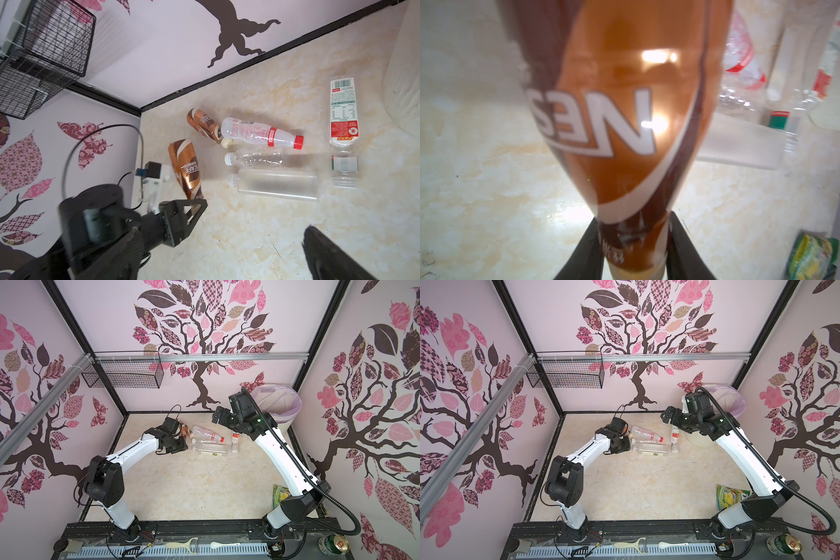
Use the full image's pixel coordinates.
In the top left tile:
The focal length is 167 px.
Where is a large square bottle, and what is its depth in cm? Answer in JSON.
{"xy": [274, 184], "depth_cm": 38.5}
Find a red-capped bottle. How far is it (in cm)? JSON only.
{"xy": [259, 134], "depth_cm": 40.2}
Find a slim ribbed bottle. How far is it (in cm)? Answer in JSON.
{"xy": [254, 158], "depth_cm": 43.2}
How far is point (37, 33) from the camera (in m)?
0.42
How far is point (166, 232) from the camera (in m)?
0.29
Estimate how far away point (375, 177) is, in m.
0.32
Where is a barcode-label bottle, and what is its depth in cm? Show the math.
Pixel: (344, 110)
Edges: (339, 78), (345, 144)
Size in the image = √((345 − 339)² + (144 − 78)²) = 66 px
Physical size ≈ 12.0 cm
Distance = focal length × physical size ÷ size in the image = 167 × 12.0 ÷ 66 = 30.4 cm
